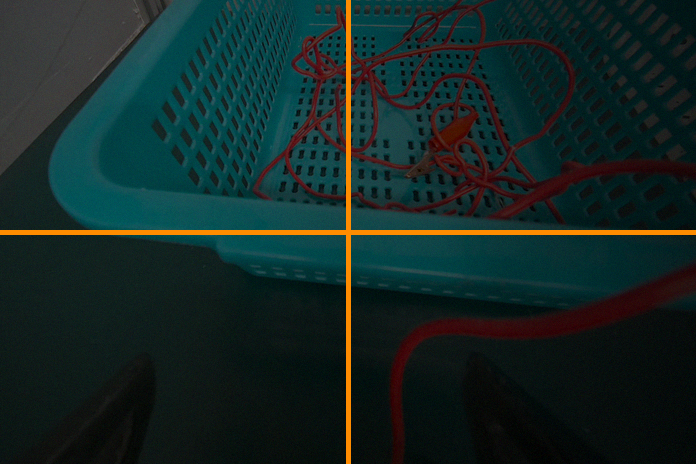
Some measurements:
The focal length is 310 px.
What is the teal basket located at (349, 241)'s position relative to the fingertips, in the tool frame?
Right by 0.4 inches, up by 1.8 inches, back by 0.0 inches.
